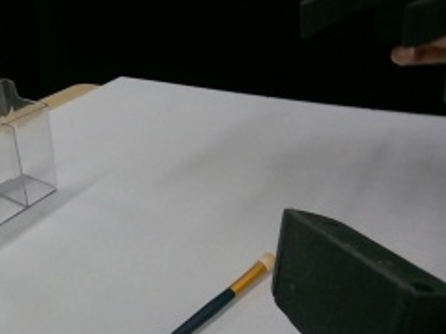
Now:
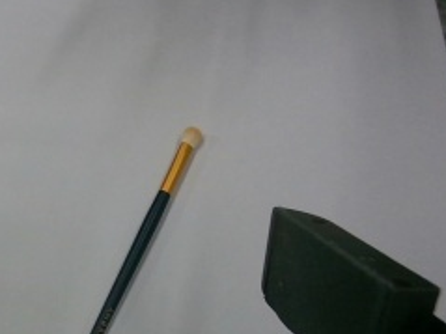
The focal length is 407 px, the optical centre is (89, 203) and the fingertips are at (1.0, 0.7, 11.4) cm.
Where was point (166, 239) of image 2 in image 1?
[221, 326]
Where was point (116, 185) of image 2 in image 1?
[192, 273]
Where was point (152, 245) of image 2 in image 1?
[207, 326]
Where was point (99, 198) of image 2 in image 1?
[174, 277]
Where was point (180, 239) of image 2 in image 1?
[233, 331]
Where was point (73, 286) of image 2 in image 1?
[128, 329]
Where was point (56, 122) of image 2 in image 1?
[159, 214]
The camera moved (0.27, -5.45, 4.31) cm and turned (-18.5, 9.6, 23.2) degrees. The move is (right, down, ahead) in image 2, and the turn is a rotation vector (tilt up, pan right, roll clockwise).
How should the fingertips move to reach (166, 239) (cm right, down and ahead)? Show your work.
In image 1: (221, 326)
Lens distortion: small
With the camera's turn undone = (221, 326) rotated by (18.5, -9.6, -23.2) degrees = (157, 148)
Parallax in y = 148 - 239 = -91 px
Pixels from centre = 148 - 203 = -55 px
Depth = (focal length * move down - pixels from centre * move ahead) / parallax = (407 * (-5.45) - (-55) * 4.31) / (-91) = (-2218.15 - (-237.05)) / (-91) = -1981.1 / (-91) = 21.8 cm
Right of the camera = (x - centre x) * depth / focal length = (166 - 89) * 21.8 / 407 = 4.1 cm
Down from the camera = (y - centre y) * depth / focal length = (239 - 203) * 21.8 / 407 = 1.9 cm
Offset = (right, down, depth) - fingertips = (4.1, 1.9, 21.8) - (1.0, 0.7, 11.4) = (3.1, 1.2, 10.4) cm
Would closing now pinch that exact spot? no
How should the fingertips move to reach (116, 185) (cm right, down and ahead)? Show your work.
In image 1: (192, 273)
Lens distortion: small
With the camera's turn undone = (192, 273) rotated by (18.5, -9.6, -23.2) degrees = (116, 112)
Parallax in y = 112 - 185 = -73 px
Pixels from centre = 112 - 203 = -91 px
Depth = (focal length * move down - pixels from centre * move ahead) / parallax = (407 * (-5.45) - (-91) * 4.31) / (-73) = (-2218.15 - (-392.21)) / (-73) = -1825.94 / (-73) = 25.0 cm
Right of the camera = (x - centre x) * depth / focal length = (116 - 89) * 25.0 / 407 = 1.7 cm
Down from the camera = (y - centre y) * depth / focal length = (185 - 203) * 25.0 / 407 = -1.1 cm
Offset = (right, down, depth) - fingertips = (1.7, -1.1, 25.0) - (1.0, 0.7, 11.4) = (0.7, -1.8, 13.6) cm
Would closing now pinch that exact spot? no
